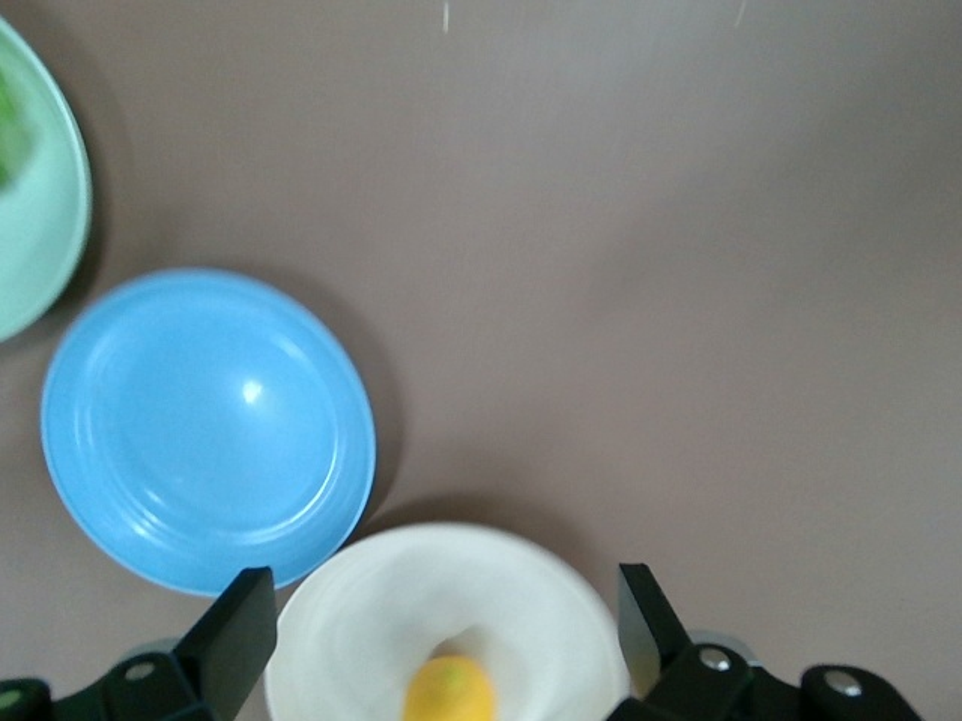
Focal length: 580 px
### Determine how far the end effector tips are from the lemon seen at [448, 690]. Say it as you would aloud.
twenty-one centimetres

